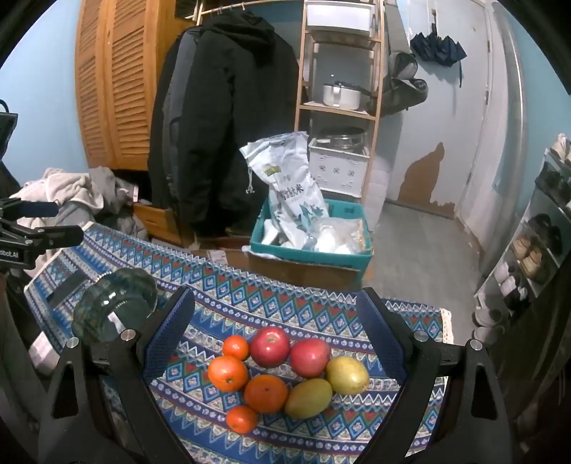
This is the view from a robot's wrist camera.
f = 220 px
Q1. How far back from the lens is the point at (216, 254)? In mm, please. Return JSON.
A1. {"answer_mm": 859}

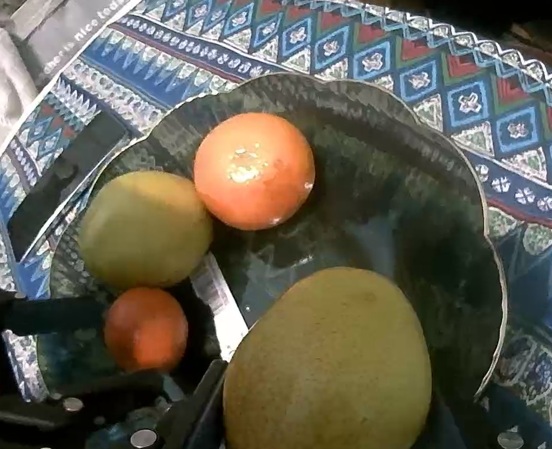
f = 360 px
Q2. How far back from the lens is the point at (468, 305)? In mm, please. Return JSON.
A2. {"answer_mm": 113}

